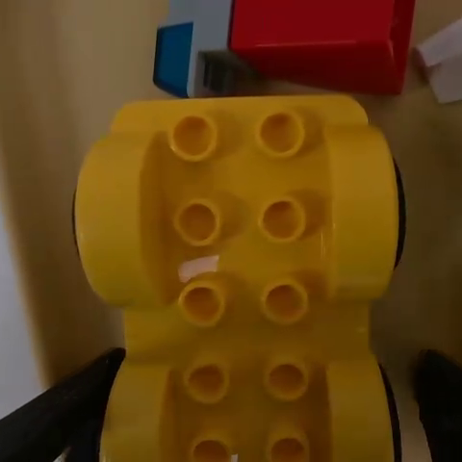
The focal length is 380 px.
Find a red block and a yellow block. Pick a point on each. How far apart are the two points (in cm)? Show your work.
Red block: at (344, 45), depth: about 6.4 cm
Yellow block: at (237, 218), depth: about 6.8 cm
Gap in the image plane: about 3.5 cm
Depth gap = 6.8 - 6.4 = 0.4 cm
Distance = sqrt(gap in the image plane^2 + depth gap^2) = sqrt(3.5^2 + 0.4^2) = 3.5 cm
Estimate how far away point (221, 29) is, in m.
0.071
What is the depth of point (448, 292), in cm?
9.8
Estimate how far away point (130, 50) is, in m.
0.092
